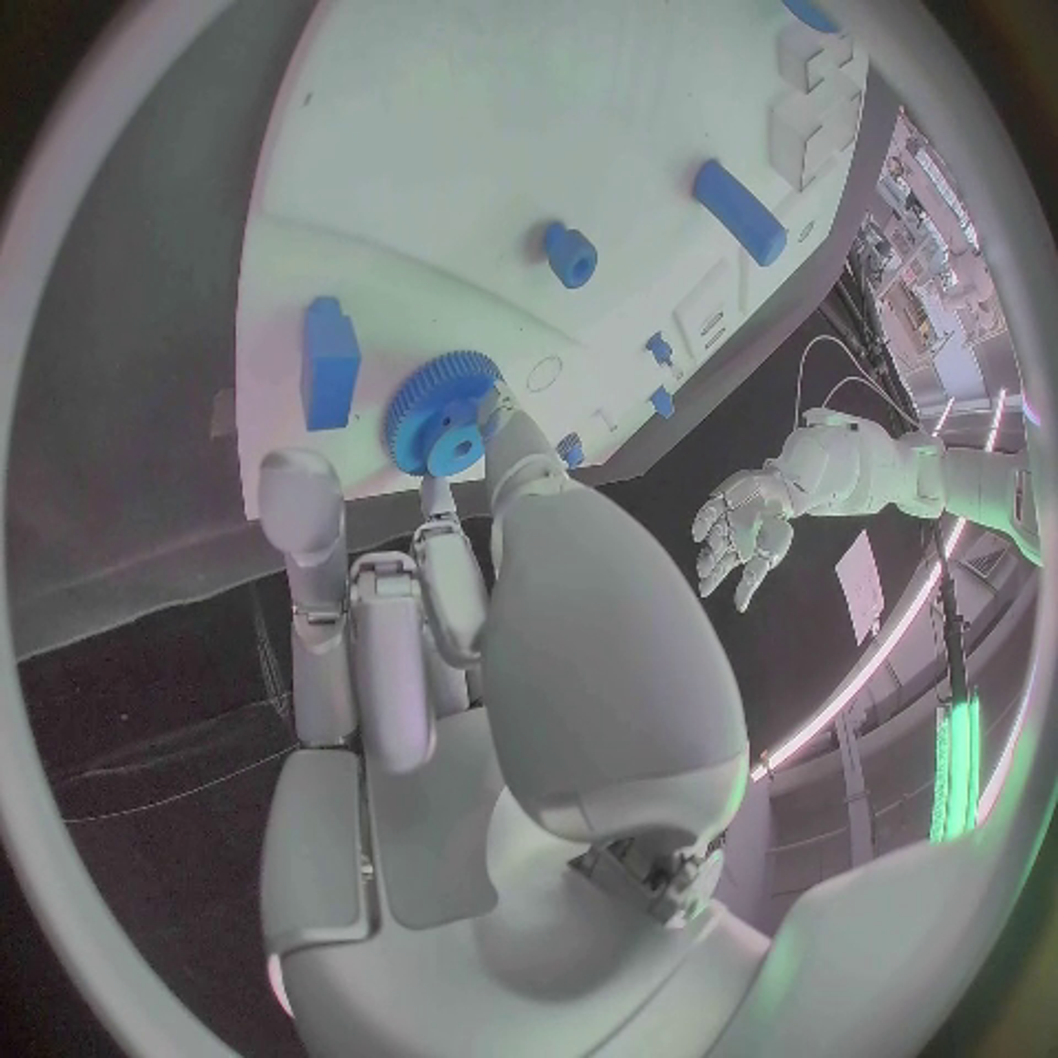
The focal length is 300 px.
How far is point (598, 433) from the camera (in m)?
0.289
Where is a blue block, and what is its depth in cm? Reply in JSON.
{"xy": [331, 358], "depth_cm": 5.5}
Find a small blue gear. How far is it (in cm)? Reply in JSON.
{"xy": [430, 424], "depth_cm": 11.8}
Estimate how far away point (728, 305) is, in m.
0.186
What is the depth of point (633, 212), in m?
0.079
